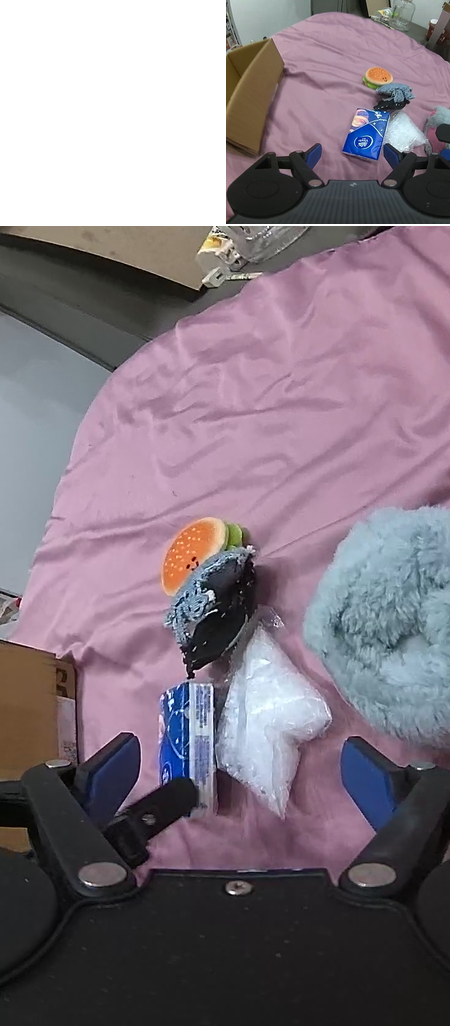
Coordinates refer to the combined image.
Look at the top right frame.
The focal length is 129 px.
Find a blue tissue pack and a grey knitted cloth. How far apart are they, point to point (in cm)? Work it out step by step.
Blue tissue pack: pixel (365, 133), depth ≈ 16.9 cm
Grey knitted cloth: pixel (395, 90), depth ≈ 18.6 cm
Offset across the image ≈ 7.8 cm
Depth offset = 18.6 - 16.9 = 1.7 cm
Total distance = sqrt(offset across the image^2 + depth offset^2) = sqrt(7.8^2 + 1.7^2) = 8.0 cm
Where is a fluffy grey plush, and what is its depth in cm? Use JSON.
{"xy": [445, 119], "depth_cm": 16.5}
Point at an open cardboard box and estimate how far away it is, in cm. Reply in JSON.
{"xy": [245, 96], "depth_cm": 12.8}
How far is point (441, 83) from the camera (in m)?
0.283
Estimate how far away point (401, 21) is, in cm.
48.6
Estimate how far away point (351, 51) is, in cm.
31.0
